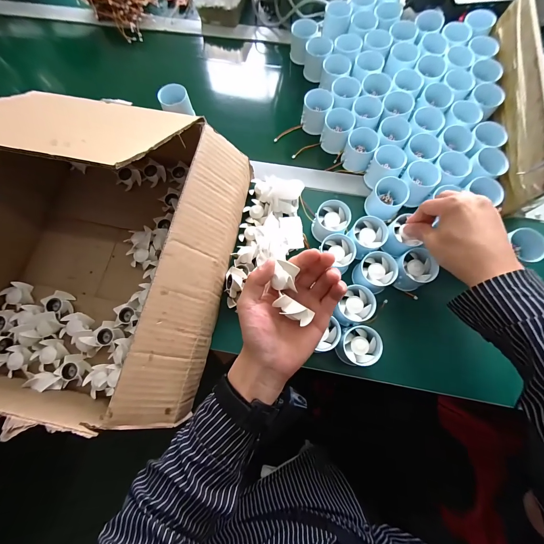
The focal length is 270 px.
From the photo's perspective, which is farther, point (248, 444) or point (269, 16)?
point (269, 16)

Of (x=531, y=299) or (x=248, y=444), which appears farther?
(x=248, y=444)

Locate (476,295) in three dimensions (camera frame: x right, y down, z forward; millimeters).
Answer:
(217, 25, 289)

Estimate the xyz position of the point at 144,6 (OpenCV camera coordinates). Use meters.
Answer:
(-0.287, -0.598, 0.616)

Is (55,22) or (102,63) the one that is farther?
(102,63)

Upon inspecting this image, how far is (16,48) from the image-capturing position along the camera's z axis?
3.446 ft

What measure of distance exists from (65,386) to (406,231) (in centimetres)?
53.9

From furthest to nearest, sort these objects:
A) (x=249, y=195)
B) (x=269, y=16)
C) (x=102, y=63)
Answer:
(x=102, y=63) → (x=269, y=16) → (x=249, y=195)

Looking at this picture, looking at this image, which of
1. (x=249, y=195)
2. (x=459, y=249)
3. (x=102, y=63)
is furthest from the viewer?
(x=102, y=63)

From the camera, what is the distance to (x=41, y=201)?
45.7cm

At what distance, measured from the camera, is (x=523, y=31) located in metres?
0.451

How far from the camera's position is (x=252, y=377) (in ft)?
0.974

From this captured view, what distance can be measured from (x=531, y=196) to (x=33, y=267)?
778mm

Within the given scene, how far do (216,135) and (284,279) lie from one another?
246mm

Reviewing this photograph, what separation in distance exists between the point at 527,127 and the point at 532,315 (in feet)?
1.101

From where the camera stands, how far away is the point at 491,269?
0.925 ft

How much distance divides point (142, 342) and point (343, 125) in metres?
0.475

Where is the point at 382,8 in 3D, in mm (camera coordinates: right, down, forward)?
(220, -523, 543)

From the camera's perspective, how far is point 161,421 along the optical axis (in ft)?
1.061

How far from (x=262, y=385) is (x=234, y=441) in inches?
2.69

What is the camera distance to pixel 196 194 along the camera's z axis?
363 millimetres

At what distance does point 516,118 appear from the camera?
0.442 meters

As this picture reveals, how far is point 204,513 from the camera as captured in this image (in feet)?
0.997
